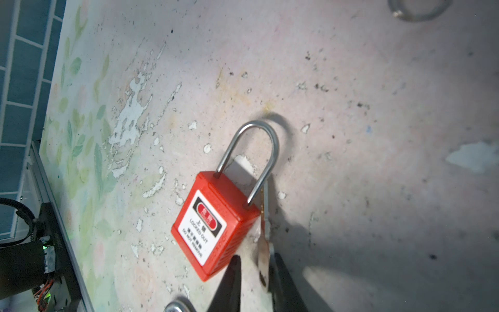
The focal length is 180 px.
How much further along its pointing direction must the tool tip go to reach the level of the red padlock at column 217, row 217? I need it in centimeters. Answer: 1.1 cm
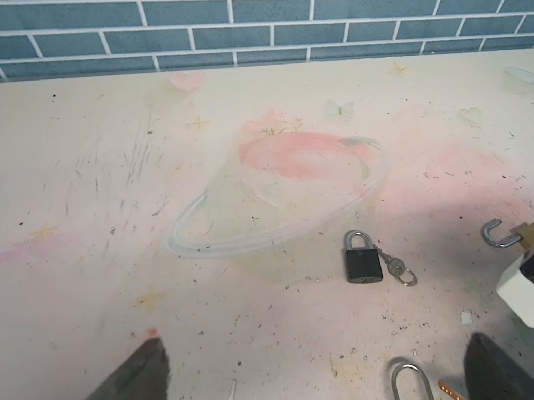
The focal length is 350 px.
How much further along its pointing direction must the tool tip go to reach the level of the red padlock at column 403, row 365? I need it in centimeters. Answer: 12.3 cm
